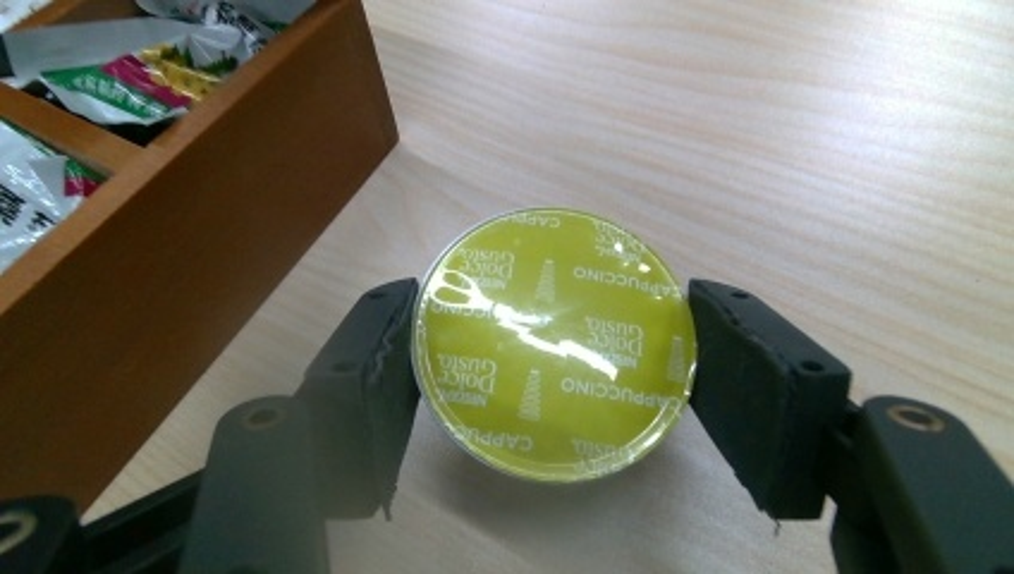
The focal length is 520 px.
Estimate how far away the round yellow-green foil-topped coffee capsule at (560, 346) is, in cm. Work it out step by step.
Real span ≈ 4.7 cm
Endpoints: (414, 322), (692, 368)
Span in pixels = √((692 - 414)² + (368 - 322)²) = 282 px
Depth = focal length · real span / span in pixels = 520 · 4.7 / 282 = 8.7 cm
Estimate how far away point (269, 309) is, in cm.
14.8
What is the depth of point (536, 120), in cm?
17.6
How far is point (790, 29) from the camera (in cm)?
19.2
